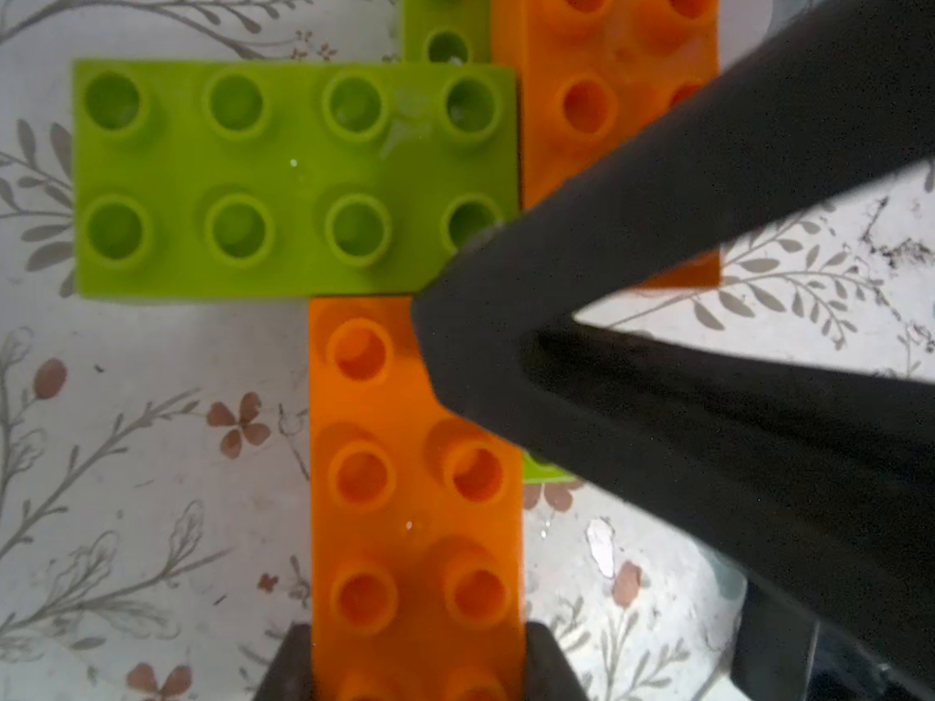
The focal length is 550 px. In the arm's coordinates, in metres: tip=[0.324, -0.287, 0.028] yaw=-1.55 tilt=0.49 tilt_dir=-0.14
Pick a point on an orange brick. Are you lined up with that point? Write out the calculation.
Orange brick: pixel (418, 483)
Spot straight below the gripper: (426, 651)
Offset right in the picture ≈ -0.003 m
Offset up in the picture ≈ 0.031 m
Picture right, in the arm's axes = (cos(yaw), sin(yaw)) = (cos(-1.55), sin(-1.55)) = (0.021, -1.000)
Picture up, in the arm's axes = (-sin(yaw), cos(yaw)) = (1.000, 0.021)
Move = offset right * picture right + offset up * picture up = -0.003 * (0.021, -1.000) + 0.031 * (1.000, 0.021) = (0.031, 0.004) m
New position = tip + move = (0.324, -0.287) + (0.031, 0.004) = (0.355, -0.283) m
Distance to move = sqrt(0.031^2 + 0.004^2) = 0.031 m
Lined up (within 0.02 m)? 0.031 >= 0.02, so no
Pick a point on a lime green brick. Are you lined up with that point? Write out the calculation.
Lime green brick: pixel (265, 179)
Spot straight below the gripper: (426, 651)
Offset right in the picture ≈ -0.026 m
Offset up in the picture ≈ 0.072 m
Picture right, in the arm's axes = (cos(yaw), sin(yaw)) = (cos(-1.55), sin(-1.55)) = (0.021, -1.000)
Picture up, in the arm's axes = (-sin(yaw), cos(yaw)) = (1.000, 0.021)
Move = offset right * picture right + offset up * picture up = -0.026 * (0.021, -1.000) + 0.072 * (1.000, 0.021) = (0.071, 0.028) m
New position = tip + move = (0.324, -0.287) + (0.071, 0.028) = (0.395, -0.259) m
Distance to move = sqrt(0.071^2 + 0.028^2) = 0.076 m
Lined up (within 0.02 m)? 0.076 >= 0.02, so no
